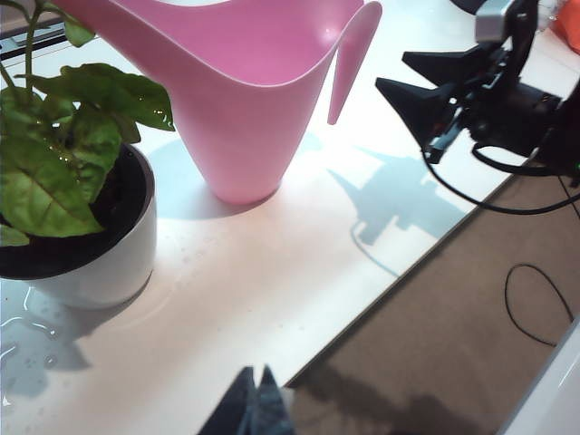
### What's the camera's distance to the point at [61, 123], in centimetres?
It's 23 cm away.

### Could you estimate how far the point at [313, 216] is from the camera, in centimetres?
48 cm or so.

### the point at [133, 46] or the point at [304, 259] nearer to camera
the point at [133, 46]

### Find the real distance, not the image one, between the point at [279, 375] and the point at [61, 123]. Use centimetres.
Straight line: 27 cm.

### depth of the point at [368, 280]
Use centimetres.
Maybe 45 cm.

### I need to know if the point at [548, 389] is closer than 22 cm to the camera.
Nope.

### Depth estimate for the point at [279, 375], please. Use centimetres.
Approximately 38 cm.

